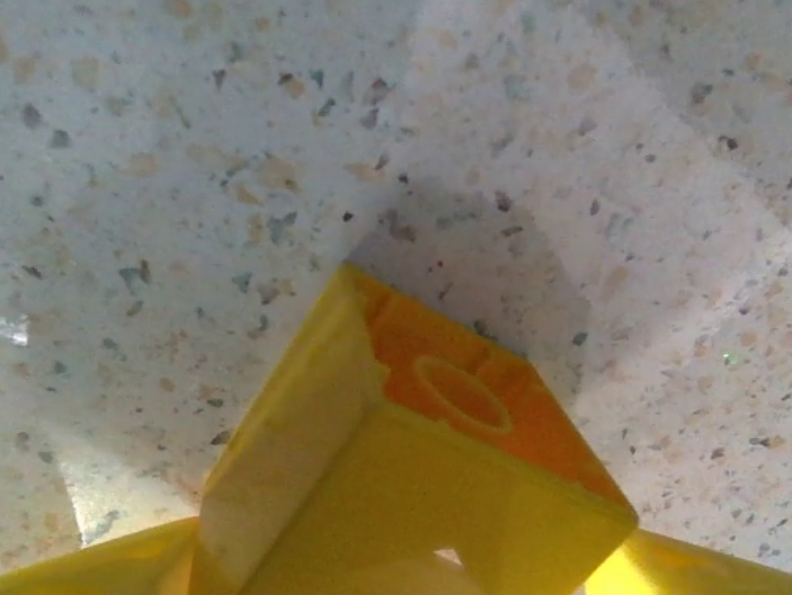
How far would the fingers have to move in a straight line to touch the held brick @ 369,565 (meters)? 0.031 metres
